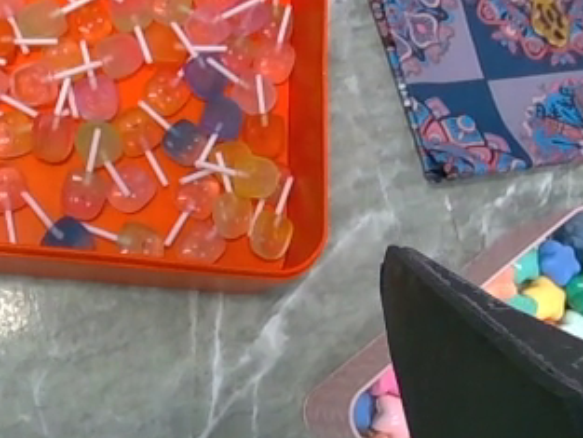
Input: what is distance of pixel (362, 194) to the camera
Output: 38.6 centimetres.
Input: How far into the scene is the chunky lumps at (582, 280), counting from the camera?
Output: 39.8 centimetres.
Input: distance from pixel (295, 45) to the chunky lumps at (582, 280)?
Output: 19.2 centimetres.
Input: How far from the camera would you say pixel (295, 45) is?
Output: 37.6 centimetres.
